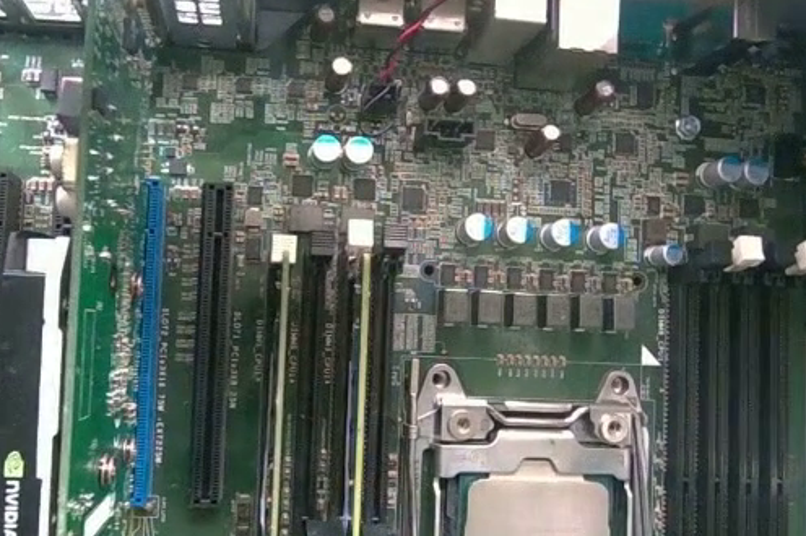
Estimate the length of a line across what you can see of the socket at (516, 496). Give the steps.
True span ~ 7.1 cm
Opposite edges: (423, 491), (652, 504)
Span in the image = sqrt((652 - 423)**2 + (504 - 491)**2) = 229 px
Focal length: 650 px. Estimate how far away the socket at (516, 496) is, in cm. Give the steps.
Distance = focal length * true span / span in the image = 650 * 7.1 / 229 = 20.2 cm
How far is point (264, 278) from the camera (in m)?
0.189
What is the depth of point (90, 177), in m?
0.119
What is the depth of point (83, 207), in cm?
11.7
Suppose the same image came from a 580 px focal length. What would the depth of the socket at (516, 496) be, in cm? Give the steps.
Distance = focal length * true span / span in the image = 580 * 7.1 / 229 = 18.0 cm
